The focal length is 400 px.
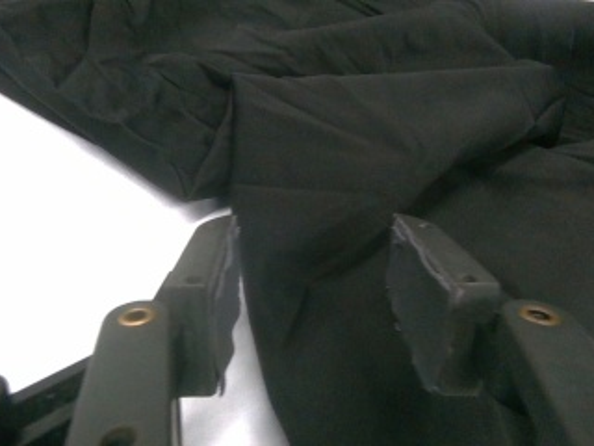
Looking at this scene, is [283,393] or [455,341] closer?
[455,341]

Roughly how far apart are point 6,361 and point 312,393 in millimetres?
83

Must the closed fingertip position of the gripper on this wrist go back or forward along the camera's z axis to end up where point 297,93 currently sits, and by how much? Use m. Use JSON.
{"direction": "forward", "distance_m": 0.028}

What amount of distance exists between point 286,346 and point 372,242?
1.63 inches

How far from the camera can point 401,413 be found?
0.103 meters

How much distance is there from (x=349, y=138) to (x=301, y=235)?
42 millimetres

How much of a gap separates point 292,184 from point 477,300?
70 millimetres

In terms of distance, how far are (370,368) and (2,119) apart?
0.500 ft

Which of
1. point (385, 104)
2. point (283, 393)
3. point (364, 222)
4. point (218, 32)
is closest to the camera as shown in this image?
point (283, 393)

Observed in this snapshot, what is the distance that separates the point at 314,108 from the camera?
141 millimetres

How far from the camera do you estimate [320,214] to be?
0.121 meters

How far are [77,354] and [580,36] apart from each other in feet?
0.980

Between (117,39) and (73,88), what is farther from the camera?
(117,39)

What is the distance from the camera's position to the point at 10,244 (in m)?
0.120

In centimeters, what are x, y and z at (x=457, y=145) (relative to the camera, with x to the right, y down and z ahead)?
(6.0, -2.9, 15.3)

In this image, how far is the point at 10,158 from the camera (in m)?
0.135

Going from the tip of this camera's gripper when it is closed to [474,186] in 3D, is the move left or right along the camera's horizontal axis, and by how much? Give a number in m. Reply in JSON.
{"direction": "right", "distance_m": 0.068}

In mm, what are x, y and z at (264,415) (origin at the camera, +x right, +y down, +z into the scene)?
(-9, 51, 107)

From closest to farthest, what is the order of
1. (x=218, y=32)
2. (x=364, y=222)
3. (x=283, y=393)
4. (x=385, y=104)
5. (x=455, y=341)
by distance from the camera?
(x=455, y=341) < (x=283, y=393) < (x=364, y=222) < (x=385, y=104) < (x=218, y=32)

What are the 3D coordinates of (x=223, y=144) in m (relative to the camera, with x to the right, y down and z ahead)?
(-0.024, -0.025, 0.129)

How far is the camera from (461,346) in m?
0.068

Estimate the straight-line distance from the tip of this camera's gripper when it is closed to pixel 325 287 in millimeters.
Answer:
12

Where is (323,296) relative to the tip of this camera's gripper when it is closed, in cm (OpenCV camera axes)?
(0.4, 1.3, 0.2)

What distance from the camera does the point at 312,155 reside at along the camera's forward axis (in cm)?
13.1

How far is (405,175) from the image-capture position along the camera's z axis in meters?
0.139

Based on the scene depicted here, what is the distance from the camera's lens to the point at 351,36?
0.548 ft
